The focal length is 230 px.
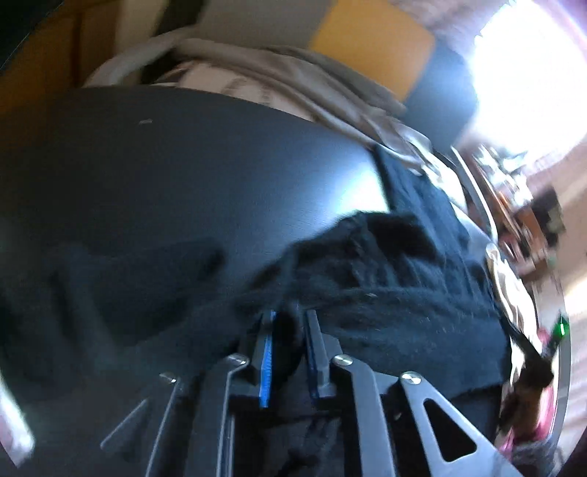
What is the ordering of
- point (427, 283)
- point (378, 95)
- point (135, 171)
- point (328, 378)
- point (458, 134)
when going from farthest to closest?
point (458, 134) → point (378, 95) → point (427, 283) → point (135, 171) → point (328, 378)

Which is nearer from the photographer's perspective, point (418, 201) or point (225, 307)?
point (225, 307)

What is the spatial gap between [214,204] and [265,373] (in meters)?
0.130

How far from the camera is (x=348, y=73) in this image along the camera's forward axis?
475mm

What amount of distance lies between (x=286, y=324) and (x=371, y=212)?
129 mm

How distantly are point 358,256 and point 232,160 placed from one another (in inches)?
5.26

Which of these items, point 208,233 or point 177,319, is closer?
point 177,319

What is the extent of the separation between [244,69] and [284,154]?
0.402 metres

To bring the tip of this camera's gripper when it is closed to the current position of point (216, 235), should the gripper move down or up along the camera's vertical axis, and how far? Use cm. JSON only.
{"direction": "up", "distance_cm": 4.9}

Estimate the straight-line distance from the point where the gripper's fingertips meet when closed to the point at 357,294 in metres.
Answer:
0.050

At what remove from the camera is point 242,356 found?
7.6 cm

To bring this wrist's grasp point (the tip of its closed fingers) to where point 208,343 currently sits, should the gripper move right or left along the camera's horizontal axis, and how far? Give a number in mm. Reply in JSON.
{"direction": "left", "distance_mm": 38}

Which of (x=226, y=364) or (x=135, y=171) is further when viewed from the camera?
(x=135, y=171)

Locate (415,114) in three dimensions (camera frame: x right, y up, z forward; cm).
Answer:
(47.4, 52.4, 61.6)

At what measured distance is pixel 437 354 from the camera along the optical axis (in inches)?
5.73

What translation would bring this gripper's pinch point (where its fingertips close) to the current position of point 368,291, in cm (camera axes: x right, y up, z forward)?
(5.6, 1.0, 1.7)

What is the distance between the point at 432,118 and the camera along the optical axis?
2.034 ft

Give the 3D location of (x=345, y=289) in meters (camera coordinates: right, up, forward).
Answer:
(0.038, -0.022, 0.145)

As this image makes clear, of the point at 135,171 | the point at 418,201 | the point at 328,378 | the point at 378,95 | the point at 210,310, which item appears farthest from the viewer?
the point at 378,95

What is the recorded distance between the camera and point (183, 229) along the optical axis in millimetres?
144

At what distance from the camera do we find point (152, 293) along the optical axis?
0.105 m

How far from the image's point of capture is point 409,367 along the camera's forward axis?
13.2 centimetres

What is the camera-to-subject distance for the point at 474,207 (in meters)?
0.643

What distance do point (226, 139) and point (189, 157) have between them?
4.4cm

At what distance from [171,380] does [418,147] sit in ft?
2.505

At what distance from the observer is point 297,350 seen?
10.4cm

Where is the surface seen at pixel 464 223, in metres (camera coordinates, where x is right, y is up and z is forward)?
(0.363, 0.067, 0.357)
